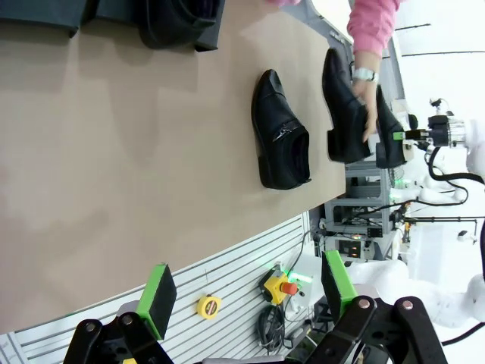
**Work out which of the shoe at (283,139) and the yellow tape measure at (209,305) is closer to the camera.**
The shoe, I think.

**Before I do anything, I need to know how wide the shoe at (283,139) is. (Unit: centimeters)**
I'd put it at 10.2 cm.

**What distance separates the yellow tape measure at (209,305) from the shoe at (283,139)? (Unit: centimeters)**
It's about 43.5 cm.

